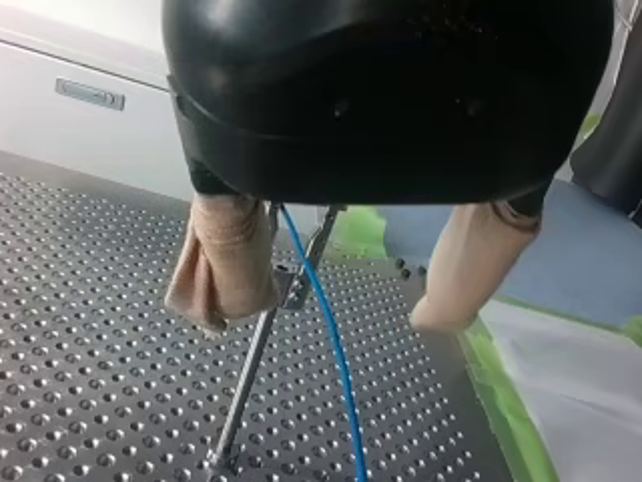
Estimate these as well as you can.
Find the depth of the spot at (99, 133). about 105.1 centimeters
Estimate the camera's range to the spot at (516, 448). about 45.6 centimeters
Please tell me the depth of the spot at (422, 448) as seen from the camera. about 41.6 centimeters
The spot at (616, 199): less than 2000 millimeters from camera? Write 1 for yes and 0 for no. 1
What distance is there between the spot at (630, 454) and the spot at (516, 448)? about 13.1 centimeters
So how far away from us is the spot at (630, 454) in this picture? about 51.4 centimeters
